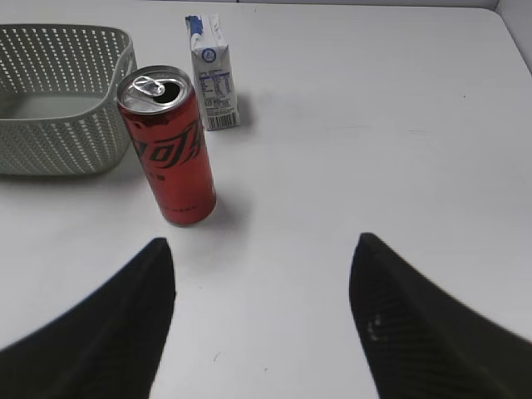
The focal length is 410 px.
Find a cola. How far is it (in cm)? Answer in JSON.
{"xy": [169, 154], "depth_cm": 30.7}
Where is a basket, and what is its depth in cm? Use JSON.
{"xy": [66, 133], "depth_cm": 35.8}
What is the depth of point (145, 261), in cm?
10.1
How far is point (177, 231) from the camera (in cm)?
37.7
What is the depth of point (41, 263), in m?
0.36
